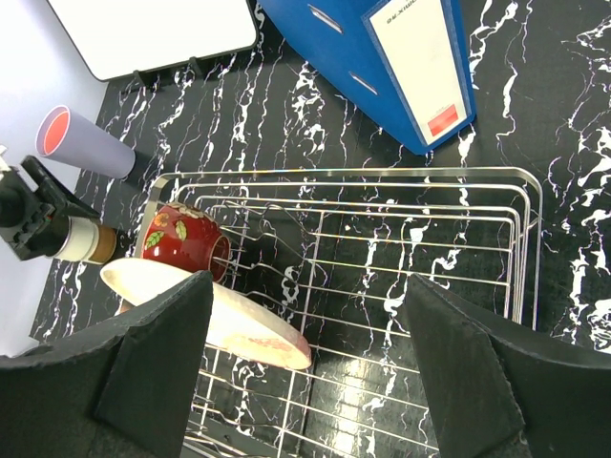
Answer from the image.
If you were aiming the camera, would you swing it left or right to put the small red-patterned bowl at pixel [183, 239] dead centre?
left
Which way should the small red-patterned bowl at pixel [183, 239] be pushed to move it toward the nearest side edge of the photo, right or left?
left
